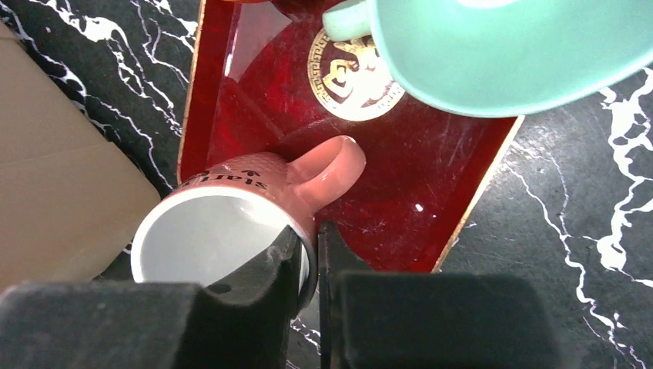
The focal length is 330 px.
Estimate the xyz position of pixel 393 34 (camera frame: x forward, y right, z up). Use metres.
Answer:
(0.119, 0.024, 0.055)

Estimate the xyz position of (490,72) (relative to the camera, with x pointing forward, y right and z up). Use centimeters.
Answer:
(13.1, 6.5, 4.6)

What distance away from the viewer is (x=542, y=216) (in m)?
0.179

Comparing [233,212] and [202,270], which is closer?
[202,270]

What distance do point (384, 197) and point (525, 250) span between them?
0.085m

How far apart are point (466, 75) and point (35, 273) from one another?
8.31 inches

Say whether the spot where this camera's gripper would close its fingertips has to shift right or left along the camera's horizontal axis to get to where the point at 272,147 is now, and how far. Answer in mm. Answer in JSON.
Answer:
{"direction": "left", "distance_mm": 26}

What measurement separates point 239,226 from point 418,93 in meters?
0.110

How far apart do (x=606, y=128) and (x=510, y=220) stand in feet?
0.203

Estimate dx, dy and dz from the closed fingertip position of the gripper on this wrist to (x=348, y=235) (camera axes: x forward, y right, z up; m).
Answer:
(0.063, 0.021, -0.013)

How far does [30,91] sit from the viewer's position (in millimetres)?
207

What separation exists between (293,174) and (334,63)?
0.070m

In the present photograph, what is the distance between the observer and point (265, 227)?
18.2cm

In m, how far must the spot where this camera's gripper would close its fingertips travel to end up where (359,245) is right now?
0.071

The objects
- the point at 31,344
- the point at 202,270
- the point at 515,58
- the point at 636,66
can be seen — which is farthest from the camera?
the point at 202,270

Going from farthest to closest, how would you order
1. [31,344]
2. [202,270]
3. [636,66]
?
[202,270] > [636,66] > [31,344]

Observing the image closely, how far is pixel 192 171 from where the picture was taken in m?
0.218

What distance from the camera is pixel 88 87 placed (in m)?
0.234

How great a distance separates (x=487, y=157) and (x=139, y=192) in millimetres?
212

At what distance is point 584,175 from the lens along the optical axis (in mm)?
167

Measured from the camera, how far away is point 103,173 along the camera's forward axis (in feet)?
0.684

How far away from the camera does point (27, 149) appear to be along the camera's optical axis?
18.2cm

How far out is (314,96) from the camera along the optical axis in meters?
0.189

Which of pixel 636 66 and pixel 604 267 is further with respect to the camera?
pixel 604 267

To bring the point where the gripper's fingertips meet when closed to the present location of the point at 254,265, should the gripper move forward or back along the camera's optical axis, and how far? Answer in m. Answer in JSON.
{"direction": "back", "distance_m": 0.058}

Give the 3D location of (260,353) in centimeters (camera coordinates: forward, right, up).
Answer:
(6.0, -1.2, -3.0)
